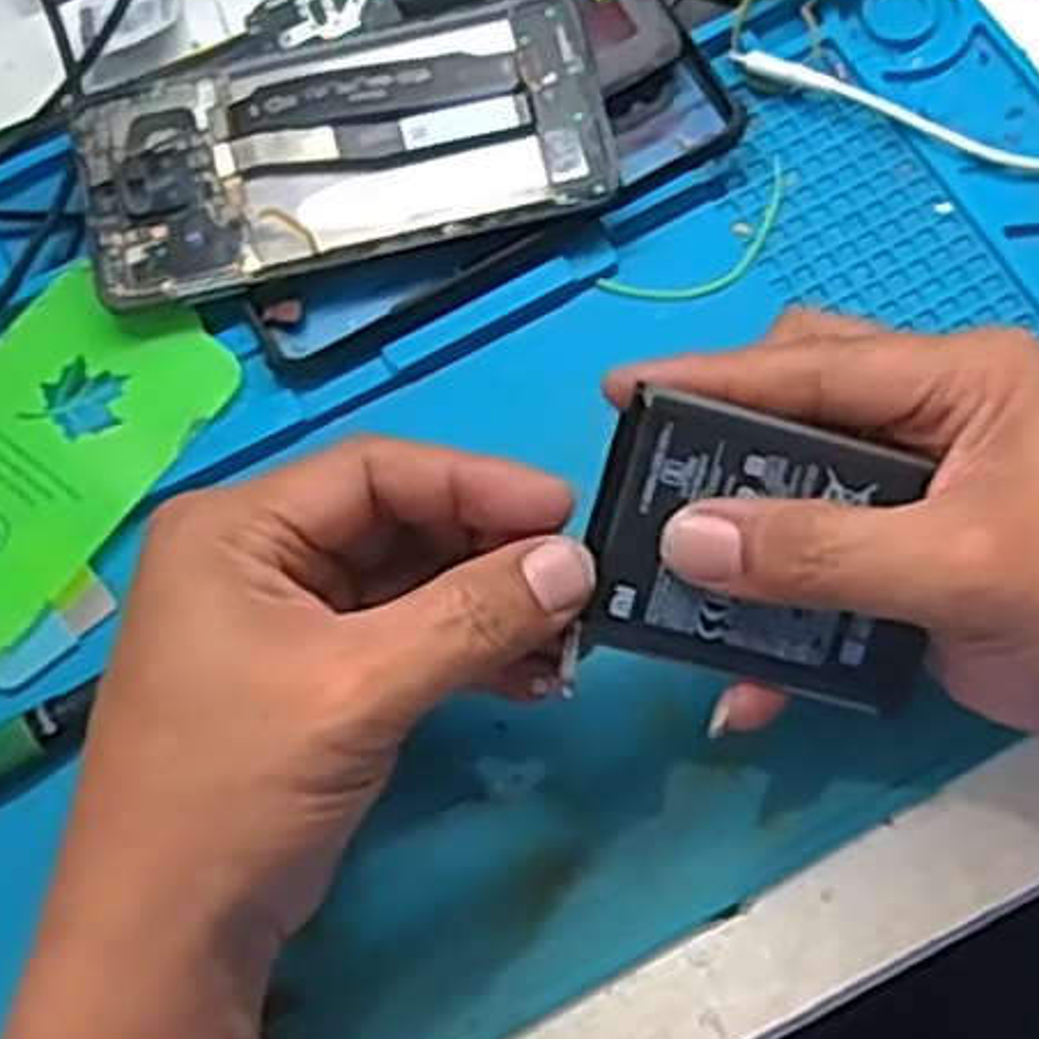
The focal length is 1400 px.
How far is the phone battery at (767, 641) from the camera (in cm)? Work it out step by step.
Edges: (594, 579), (927, 641)
Real span ≈ 8.2 cm
Span in pixels = √((927 − 594)² + (641 − 579)²) = 339 px
Distance from the camera = focal length × real span / span in pixels = 1400 × 8.2 / 339 = 33.9 cm
